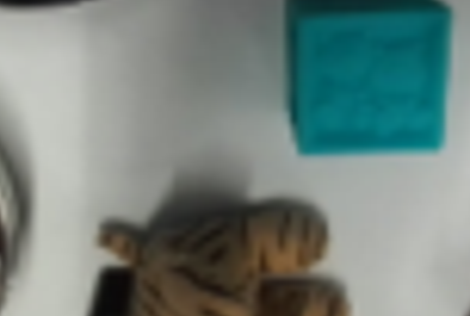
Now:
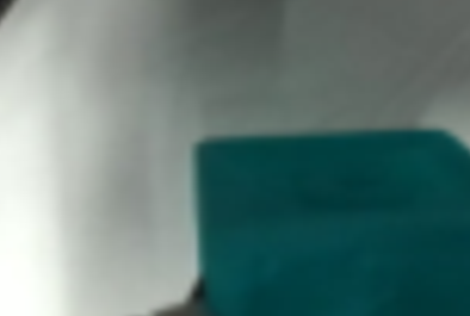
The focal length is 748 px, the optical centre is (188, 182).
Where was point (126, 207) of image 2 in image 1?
[229, 64]
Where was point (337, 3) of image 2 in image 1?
out of view
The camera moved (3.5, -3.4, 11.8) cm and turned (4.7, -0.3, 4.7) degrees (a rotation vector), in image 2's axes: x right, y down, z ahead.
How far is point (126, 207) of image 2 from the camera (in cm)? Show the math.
Match in image 1: (229, 64)
Lens distortion: small
Without the rotation = (229, 64) rotated by (-4.7, 0.3, -4.7) degrees = (225, 123)
Shift in x = 225 - 126 = 99 px
Pixels from centre = 225 - 188 = 37 px
Depth = (focal length × move right - pixels from centre × move ahead) / shift = (748 × 3.5 - 37 × 11.8) / 99 = (2618 - 436.6) / 99 = 2181.4 / 99 = 22.0 cm
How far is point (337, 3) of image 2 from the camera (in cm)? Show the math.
Match in image 1: out of view, so can't triangulate
Depth by eye ≈ 20.0 cm
